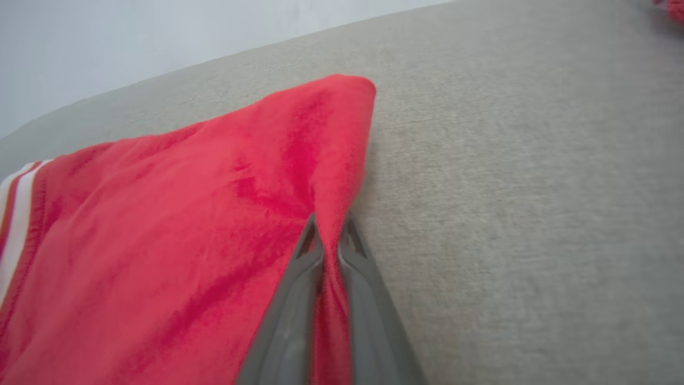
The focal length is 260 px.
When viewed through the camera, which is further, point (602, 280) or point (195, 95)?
point (195, 95)

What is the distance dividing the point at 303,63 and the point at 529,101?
185 millimetres

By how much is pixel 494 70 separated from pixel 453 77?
0.026 metres

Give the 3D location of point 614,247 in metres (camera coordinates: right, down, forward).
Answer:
(0.102, 0.013, 0.094)

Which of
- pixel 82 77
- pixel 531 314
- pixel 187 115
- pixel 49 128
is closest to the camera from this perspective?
pixel 531 314

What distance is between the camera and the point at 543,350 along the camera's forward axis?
8.3 centimetres

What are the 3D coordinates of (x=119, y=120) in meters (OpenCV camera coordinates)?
(-0.223, -0.092, 0.256)

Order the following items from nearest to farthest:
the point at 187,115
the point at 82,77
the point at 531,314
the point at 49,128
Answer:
1. the point at 531,314
2. the point at 187,115
3. the point at 49,128
4. the point at 82,77

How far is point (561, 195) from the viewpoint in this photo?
11.0 cm

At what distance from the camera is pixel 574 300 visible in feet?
0.289

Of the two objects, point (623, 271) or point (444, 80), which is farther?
point (444, 80)

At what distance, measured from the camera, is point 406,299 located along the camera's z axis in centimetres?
10.0

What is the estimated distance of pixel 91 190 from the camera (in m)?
0.171

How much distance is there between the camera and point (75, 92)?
1.860 feet

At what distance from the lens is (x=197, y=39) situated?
498mm

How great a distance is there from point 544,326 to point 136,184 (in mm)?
219

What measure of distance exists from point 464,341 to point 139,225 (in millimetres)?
166

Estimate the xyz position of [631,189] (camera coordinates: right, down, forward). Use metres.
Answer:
(0.121, -0.009, 0.104)

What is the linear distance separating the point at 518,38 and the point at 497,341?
0.708 ft

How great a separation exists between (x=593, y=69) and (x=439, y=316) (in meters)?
0.179

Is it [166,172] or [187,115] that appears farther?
[187,115]

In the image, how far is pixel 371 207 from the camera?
0.125 meters

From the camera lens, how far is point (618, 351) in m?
0.078
